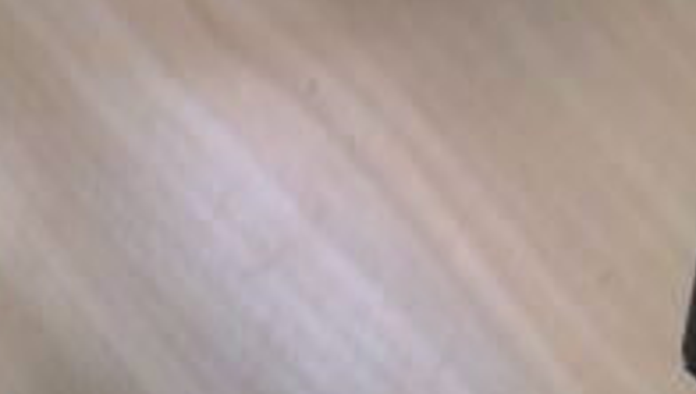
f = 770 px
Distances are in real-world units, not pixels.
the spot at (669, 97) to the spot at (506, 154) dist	7 cm
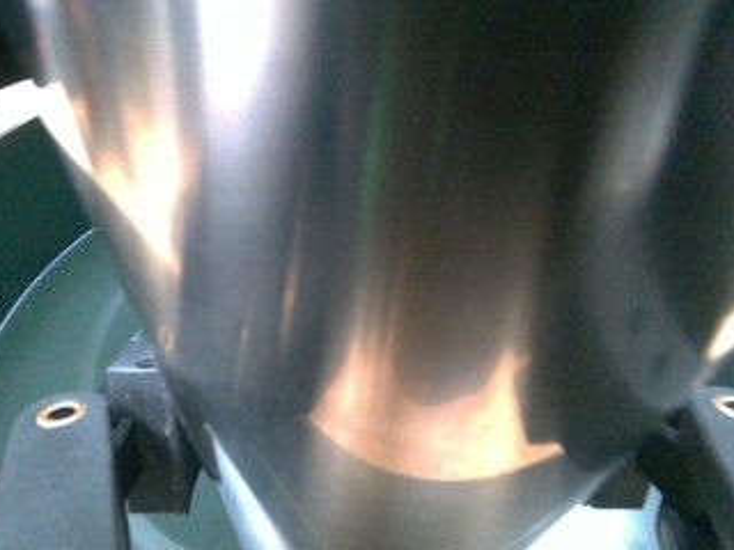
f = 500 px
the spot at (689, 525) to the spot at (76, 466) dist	8 cm
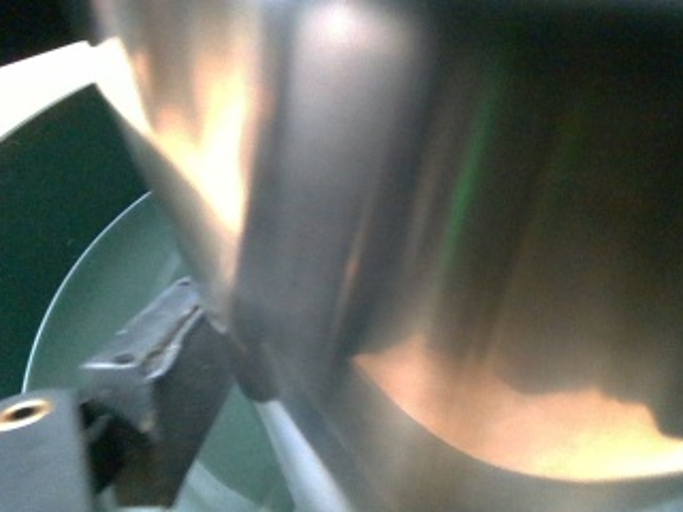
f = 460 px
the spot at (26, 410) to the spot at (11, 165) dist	15 cm
